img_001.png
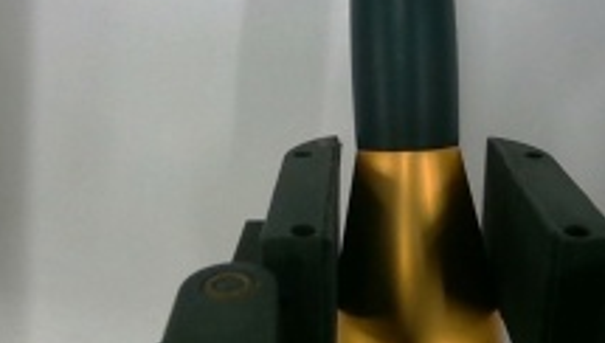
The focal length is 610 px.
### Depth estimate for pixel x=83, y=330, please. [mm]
167

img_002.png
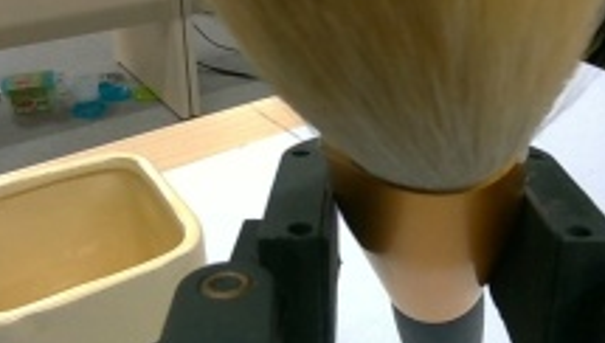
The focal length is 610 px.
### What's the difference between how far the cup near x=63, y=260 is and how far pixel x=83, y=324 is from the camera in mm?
77

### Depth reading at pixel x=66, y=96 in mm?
1890

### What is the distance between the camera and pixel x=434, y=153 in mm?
71

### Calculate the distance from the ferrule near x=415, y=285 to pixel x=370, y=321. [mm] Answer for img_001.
8

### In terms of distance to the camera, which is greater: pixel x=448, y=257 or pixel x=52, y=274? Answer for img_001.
pixel x=52, y=274

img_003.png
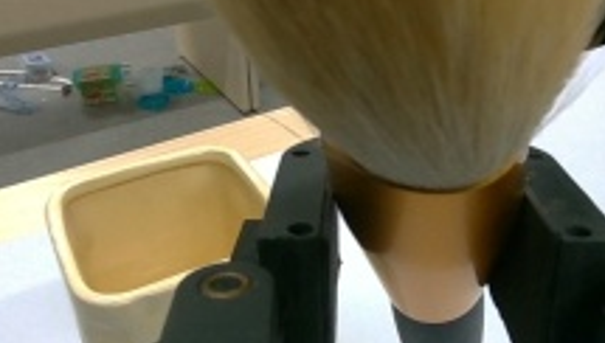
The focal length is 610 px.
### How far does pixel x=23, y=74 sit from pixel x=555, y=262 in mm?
2222

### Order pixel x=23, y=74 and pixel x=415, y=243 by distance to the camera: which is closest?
pixel x=415, y=243

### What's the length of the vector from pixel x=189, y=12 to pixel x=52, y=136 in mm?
518

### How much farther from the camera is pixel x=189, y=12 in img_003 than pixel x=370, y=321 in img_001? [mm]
1603

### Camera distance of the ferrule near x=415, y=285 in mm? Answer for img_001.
78

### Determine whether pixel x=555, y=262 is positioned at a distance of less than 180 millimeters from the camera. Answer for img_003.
yes

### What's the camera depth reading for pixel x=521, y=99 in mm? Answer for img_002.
67

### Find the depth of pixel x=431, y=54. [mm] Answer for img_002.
61

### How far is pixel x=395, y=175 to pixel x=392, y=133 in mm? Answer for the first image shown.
6

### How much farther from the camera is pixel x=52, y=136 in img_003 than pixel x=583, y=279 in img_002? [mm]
1687

